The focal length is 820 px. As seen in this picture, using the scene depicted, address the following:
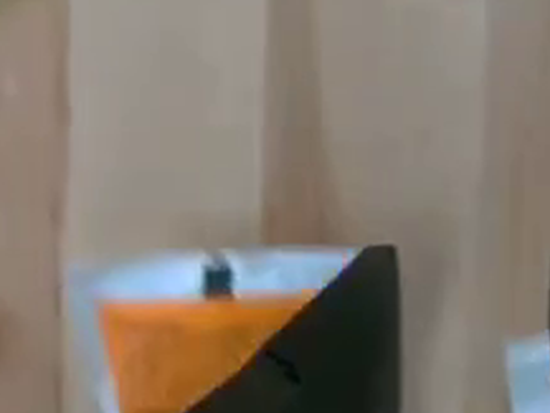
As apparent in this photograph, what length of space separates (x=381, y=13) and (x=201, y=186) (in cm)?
5.5

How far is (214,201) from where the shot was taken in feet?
0.618

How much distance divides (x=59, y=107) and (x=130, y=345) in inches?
2.18

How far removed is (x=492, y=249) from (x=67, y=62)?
10.3 centimetres

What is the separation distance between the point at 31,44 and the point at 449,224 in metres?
0.100

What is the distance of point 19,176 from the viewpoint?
197 millimetres

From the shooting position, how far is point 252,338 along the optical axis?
0.608 ft

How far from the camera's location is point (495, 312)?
0.589ft

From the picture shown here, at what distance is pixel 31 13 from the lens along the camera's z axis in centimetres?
18.8

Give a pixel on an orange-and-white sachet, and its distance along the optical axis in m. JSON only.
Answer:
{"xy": [188, 353], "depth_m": 0.189}

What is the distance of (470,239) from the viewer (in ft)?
0.582

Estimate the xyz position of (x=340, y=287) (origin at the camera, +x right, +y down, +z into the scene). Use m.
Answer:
(0.008, 0.009, 0.092)

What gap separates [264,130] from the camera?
0.599 feet

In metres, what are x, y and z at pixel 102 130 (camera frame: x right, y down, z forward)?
(-0.037, -0.017, 0.190)

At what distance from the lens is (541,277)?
0.577ft
